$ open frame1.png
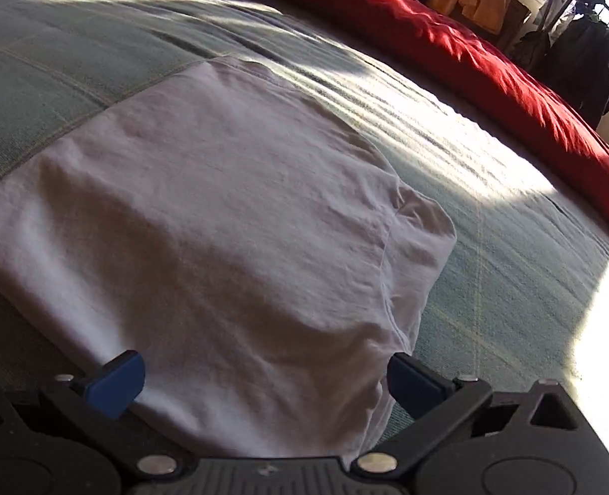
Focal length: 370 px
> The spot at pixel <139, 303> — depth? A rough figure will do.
around 14cm
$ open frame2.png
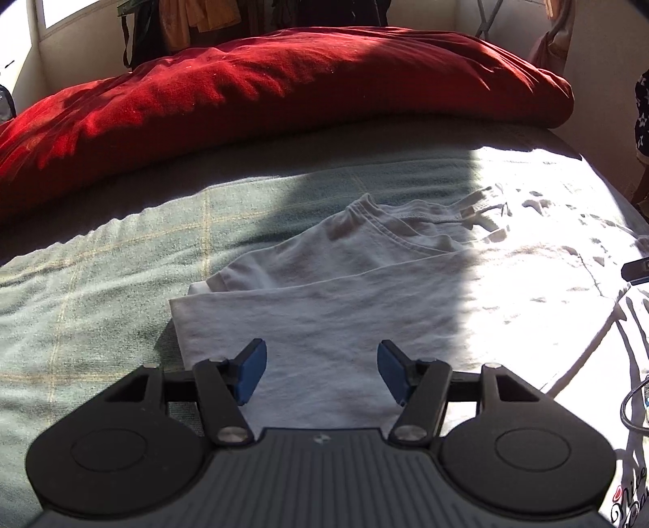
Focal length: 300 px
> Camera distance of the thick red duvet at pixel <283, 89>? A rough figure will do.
around 34cm
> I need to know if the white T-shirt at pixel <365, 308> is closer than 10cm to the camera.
no
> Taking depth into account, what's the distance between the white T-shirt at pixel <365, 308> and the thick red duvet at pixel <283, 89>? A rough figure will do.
around 30cm
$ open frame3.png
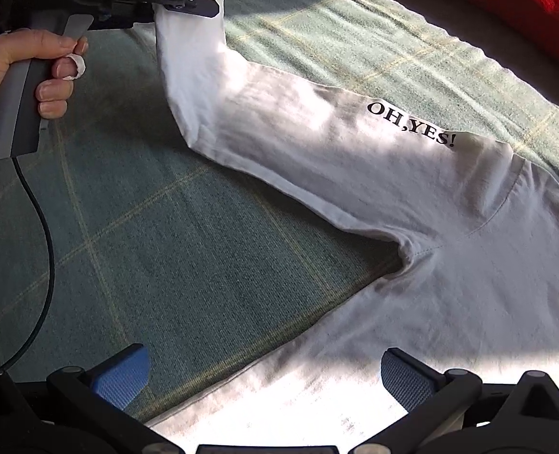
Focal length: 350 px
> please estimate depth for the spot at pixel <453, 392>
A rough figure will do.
around 8cm
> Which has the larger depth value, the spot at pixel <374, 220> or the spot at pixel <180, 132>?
the spot at pixel <180, 132>
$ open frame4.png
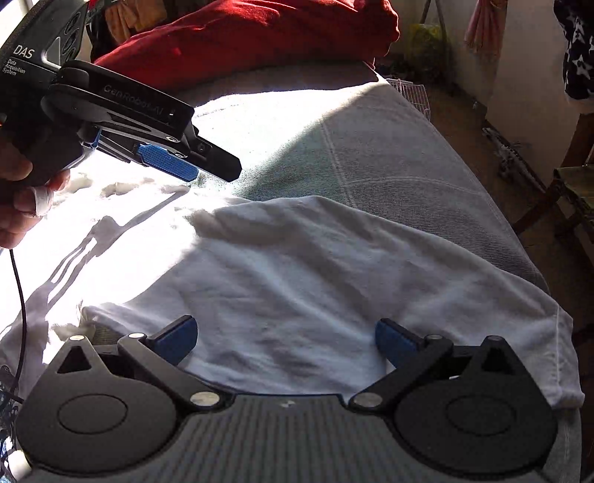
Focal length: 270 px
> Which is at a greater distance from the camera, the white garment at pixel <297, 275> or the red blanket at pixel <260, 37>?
the red blanket
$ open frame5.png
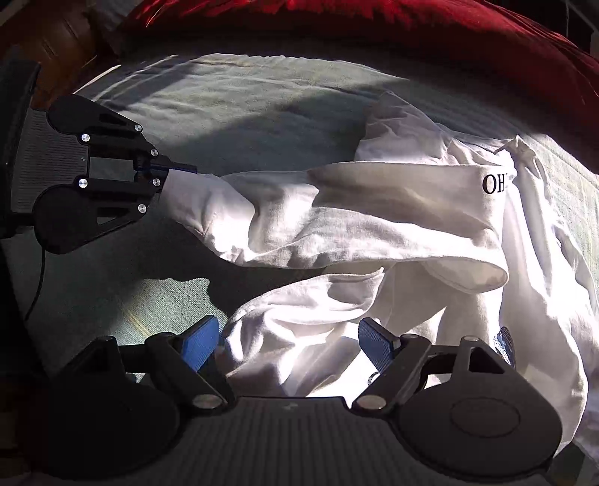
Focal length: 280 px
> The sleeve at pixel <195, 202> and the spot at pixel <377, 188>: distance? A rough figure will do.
around 15cm
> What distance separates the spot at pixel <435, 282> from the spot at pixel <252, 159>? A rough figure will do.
around 24cm
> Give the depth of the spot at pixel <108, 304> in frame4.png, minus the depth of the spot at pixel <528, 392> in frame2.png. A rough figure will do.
10cm
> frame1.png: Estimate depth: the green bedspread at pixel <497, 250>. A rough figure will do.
around 33cm
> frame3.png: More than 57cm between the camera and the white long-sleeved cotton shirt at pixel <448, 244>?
no
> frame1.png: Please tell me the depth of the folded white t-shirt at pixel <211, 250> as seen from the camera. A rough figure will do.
around 16cm
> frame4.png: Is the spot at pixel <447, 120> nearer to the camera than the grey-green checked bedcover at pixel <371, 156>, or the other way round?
the grey-green checked bedcover at pixel <371, 156>
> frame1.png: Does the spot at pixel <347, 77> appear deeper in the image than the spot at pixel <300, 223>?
yes
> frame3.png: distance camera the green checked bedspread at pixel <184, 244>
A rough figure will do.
around 28cm
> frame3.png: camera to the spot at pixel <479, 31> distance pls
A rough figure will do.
around 39cm
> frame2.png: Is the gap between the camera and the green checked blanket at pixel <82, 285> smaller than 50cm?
yes
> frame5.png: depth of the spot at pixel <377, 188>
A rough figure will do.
around 20cm
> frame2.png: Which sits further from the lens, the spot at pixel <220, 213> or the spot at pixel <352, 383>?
the spot at pixel <220, 213>
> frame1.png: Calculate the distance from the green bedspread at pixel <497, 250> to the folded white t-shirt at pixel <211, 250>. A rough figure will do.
around 28cm
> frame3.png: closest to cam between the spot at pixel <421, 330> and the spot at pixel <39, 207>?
the spot at pixel <421, 330>
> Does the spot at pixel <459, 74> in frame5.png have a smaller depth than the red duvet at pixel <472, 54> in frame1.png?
yes
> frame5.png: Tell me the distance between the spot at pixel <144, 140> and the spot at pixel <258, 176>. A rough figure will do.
around 11cm
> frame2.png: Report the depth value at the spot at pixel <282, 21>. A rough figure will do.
around 115cm
